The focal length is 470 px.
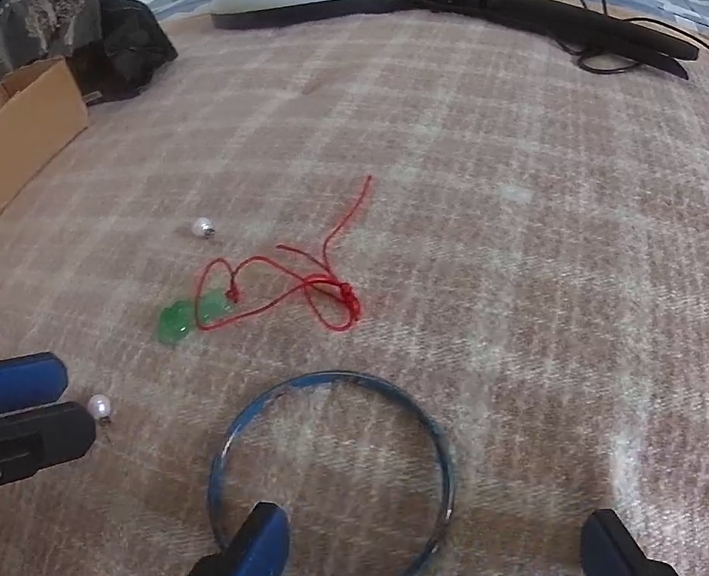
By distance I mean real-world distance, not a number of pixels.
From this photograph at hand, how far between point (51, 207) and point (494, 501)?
29.5cm

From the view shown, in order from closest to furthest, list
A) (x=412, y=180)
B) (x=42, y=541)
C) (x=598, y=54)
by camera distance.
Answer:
1. (x=42, y=541)
2. (x=412, y=180)
3. (x=598, y=54)

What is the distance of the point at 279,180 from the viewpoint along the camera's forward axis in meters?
0.215

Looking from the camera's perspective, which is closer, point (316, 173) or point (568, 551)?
point (568, 551)

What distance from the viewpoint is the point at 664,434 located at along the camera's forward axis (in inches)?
4.50

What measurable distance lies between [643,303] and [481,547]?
0.331 feet

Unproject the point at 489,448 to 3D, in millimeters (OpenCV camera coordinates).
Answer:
(37, 45, 123)

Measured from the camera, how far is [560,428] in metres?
0.122

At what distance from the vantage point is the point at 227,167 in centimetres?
23.1

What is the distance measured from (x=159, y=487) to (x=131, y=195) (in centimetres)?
16.4

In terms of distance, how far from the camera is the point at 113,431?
0.147m

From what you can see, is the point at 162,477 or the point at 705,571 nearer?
the point at 705,571

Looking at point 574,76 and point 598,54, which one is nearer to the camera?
point 574,76

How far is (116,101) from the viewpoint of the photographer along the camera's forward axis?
346 mm

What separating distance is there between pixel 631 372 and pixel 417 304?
0.242 ft

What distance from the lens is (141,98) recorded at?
32.8cm

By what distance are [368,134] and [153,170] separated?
0.121 meters

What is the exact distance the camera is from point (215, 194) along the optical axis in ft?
0.715

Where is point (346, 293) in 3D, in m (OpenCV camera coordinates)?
(-0.003, 0.002, 0.158)

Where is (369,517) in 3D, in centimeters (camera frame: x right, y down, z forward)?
(0.3, 6.1, 11.7)

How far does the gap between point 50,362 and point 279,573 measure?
111 mm

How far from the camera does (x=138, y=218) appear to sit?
22.1 cm

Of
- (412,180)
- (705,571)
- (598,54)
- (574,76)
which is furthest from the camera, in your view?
(598,54)
